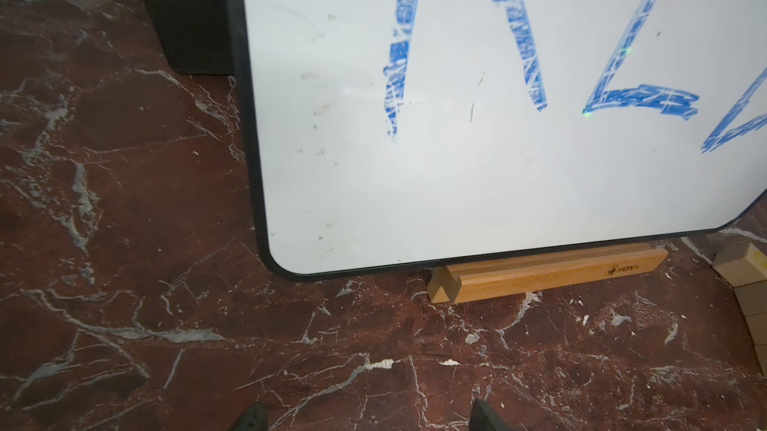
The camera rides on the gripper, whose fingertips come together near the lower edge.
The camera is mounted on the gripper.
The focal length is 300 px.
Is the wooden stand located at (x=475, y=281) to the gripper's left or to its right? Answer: I'd say right.
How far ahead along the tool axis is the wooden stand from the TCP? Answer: Around 9.2 centimeters to go.
